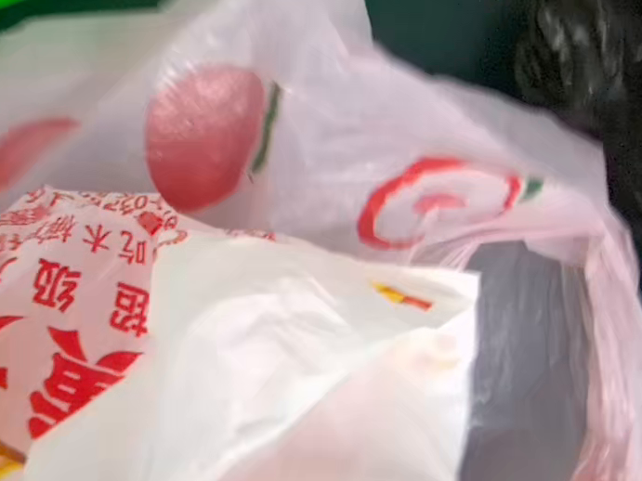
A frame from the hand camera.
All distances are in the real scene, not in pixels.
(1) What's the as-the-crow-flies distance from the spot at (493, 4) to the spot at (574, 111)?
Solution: about 10.9 centimetres
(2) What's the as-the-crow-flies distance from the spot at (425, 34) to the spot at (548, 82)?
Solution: about 8.3 centimetres
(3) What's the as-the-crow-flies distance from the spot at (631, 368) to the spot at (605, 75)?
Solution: about 12.1 centimetres
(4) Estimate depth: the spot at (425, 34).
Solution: about 39.7 centimetres
